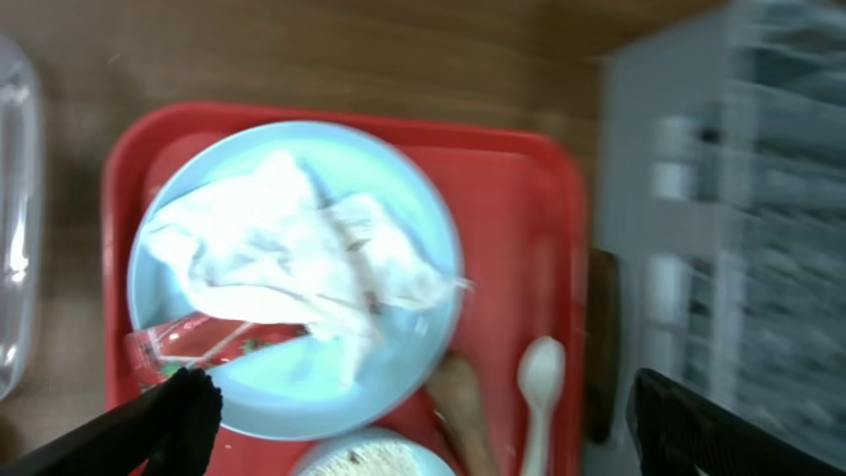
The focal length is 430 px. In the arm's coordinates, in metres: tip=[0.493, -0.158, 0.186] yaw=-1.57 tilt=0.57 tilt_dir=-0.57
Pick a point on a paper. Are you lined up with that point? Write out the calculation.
Paper: pixel (292, 258)
Where the gripper would land: (325, 296)
Offset right in the picture ≈ -0.020 m
Offset up in the picture ≈ 0.024 m
Picture right, in the arm's axes = (cos(yaw), sin(yaw)) = (cos(-1.57), sin(-1.57)) = (0.001, -1.000)
Picture up, in the arm's axes = (-sin(yaw), cos(yaw)) = (1.000, 0.001)
Move = offset right × picture right + offset up × picture up = -0.020 × (0.001, -1.000) + 0.024 × (1.000, 0.001) = (0.024, 0.020) m
New position = tip + move = (0.493, -0.158) + (0.024, 0.020) = (0.517, -0.138) m
Distance to move = √(0.024² + 0.020²) = 0.031 m
Lined up (within 0.02 m)? 0.031 ≥ 0.02, so no
